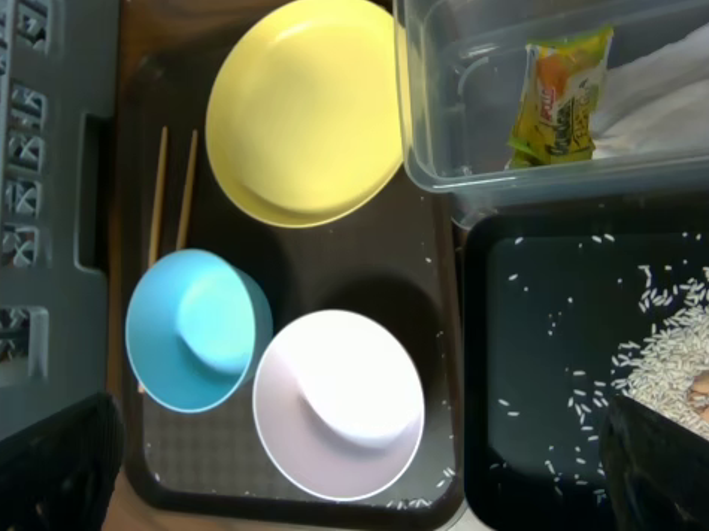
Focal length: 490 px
Do you know how far the fingertips are from the white bowl at (x=338, y=388) (m)? Roughly is fine.
0.27

How far do the arm's fingertips sit from the light blue bowl at (x=199, y=327) (m)? Roughly is fine.
0.34

Q: lateral offset of the yellow plate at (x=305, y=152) from the end effector's fingertips. [m] Roughly is fine. Count left as positive.
+0.04

how far ahead along the gripper direction is the yellow plate
[m] Roughly is fine.
0.31

